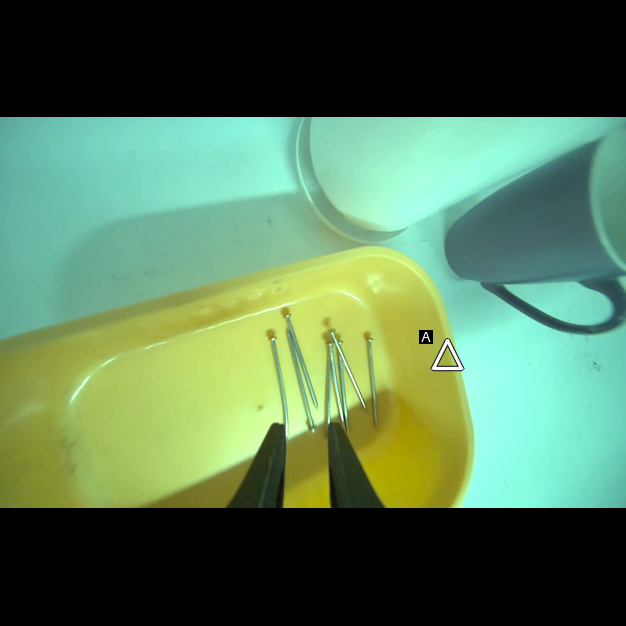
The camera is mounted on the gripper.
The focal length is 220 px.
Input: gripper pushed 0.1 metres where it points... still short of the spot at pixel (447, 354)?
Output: nope
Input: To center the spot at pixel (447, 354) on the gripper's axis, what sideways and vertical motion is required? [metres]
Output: right: 0.083, up: 0.005
